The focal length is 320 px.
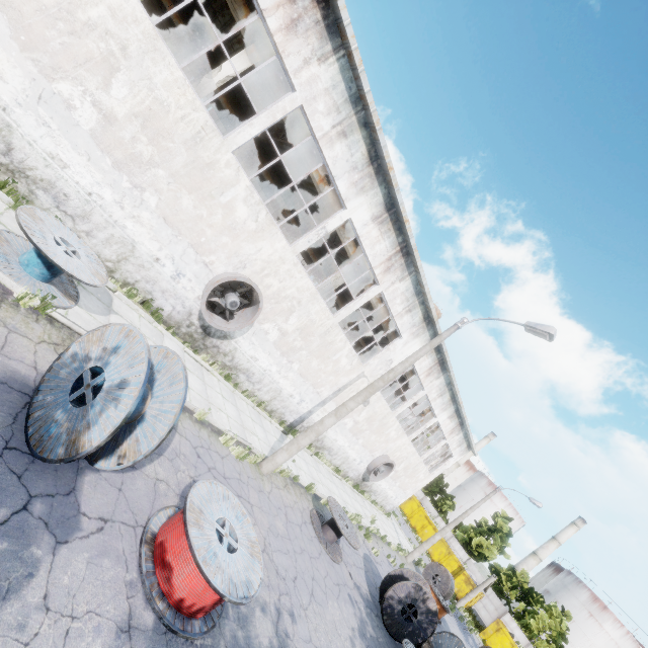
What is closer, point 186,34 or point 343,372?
point 343,372

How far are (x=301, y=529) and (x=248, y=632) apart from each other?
519 cm

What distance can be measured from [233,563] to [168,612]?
1024 millimetres

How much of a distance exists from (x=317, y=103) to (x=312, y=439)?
11.0m

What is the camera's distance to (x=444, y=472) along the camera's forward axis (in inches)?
2985

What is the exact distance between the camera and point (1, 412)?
178 inches

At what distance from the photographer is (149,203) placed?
9617 mm

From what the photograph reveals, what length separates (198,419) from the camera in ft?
30.7

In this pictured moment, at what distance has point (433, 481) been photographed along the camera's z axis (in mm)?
50750

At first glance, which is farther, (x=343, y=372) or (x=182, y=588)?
(x=343, y=372)

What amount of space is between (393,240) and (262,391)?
9133mm

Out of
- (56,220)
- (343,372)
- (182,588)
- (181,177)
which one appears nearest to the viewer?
(182,588)

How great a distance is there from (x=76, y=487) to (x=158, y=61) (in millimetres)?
9634

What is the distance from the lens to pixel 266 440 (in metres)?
13.6

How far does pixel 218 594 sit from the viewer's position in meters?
4.69

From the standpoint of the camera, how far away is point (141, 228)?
9859 millimetres

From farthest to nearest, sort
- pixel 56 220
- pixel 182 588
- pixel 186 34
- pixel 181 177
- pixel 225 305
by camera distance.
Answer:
pixel 186 34 → pixel 225 305 → pixel 181 177 → pixel 56 220 → pixel 182 588

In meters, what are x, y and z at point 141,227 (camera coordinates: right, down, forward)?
(-5.56, -2.94, 9.85)

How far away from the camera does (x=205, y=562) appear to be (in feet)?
15.8

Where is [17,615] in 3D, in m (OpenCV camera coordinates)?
(-3.16, 3.00, 3.34)

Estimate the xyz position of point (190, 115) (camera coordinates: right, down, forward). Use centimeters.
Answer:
(-369, -576, 897)

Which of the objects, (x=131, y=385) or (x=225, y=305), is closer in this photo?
(x=131, y=385)

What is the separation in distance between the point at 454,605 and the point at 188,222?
35.4m
